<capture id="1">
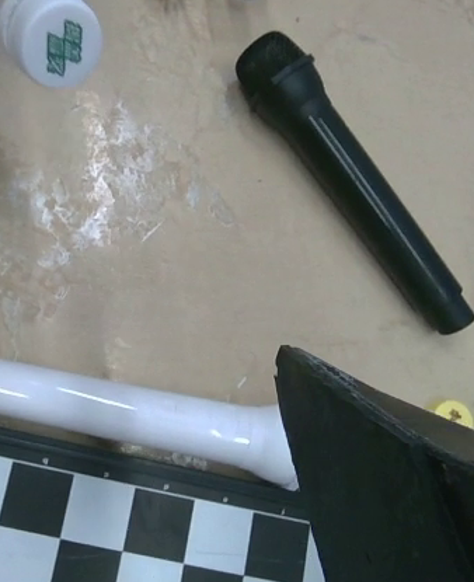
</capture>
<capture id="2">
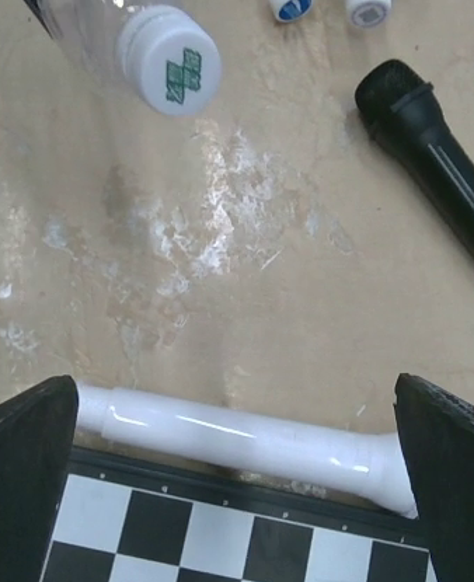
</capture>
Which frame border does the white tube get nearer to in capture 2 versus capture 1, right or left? Right.
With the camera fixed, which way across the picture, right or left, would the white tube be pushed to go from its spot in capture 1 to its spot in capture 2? Right.
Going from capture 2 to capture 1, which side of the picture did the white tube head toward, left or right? Left.
